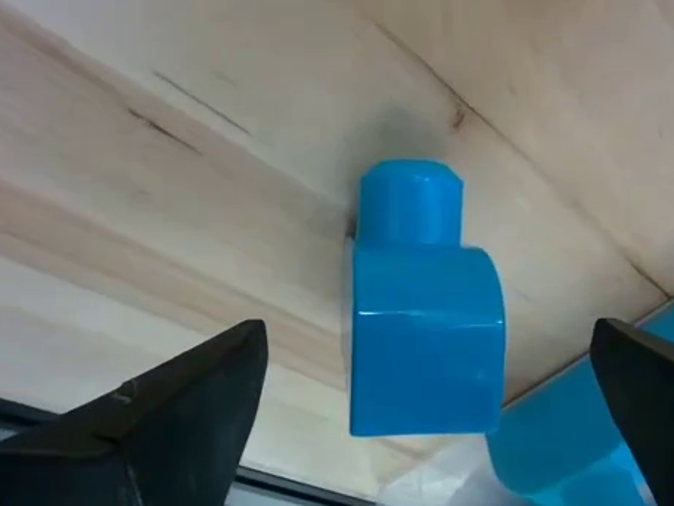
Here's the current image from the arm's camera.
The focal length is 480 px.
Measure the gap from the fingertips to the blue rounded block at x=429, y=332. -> approximately 0.9 cm
